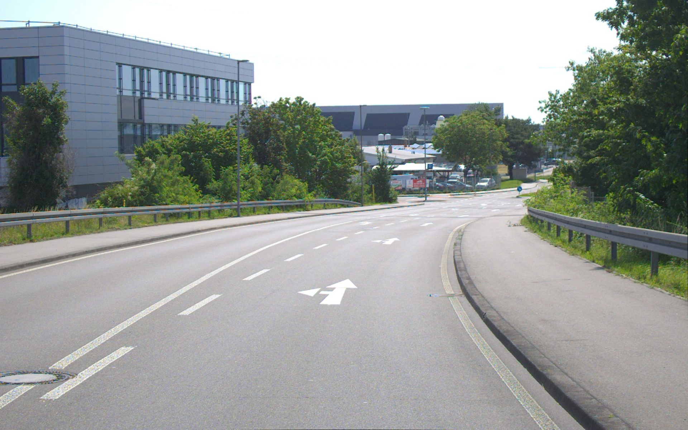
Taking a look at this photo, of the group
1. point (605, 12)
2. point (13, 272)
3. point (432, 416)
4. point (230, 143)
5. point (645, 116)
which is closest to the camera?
point (432, 416)

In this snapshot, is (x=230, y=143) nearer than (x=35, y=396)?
No

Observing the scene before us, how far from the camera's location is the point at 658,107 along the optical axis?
104ft

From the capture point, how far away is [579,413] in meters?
8.30

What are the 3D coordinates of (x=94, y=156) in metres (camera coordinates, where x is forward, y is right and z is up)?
(44.73, -9.00, 1.96)

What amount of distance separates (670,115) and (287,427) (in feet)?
81.8

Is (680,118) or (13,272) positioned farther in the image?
(680,118)

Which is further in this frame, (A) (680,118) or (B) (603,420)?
(A) (680,118)

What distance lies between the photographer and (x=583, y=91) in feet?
228

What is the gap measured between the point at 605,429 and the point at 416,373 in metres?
2.90

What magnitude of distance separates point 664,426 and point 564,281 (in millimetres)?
11292

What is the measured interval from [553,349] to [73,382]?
427 centimetres

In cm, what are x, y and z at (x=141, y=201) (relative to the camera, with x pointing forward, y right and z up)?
(5224, -853, 40)

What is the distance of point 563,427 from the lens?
7950 millimetres

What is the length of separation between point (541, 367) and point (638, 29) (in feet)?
63.8

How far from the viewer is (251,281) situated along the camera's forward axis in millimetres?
20076

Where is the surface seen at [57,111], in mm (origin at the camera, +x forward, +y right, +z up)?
(43936, -10152, 3505)

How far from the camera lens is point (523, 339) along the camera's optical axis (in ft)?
38.9

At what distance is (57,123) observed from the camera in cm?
4420

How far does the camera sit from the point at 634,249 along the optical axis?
23.5 meters

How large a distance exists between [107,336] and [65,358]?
1.79 metres

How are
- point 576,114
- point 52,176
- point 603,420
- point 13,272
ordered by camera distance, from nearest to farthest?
point 603,420 → point 13,272 → point 52,176 → point 576,114

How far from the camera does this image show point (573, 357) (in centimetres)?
1042
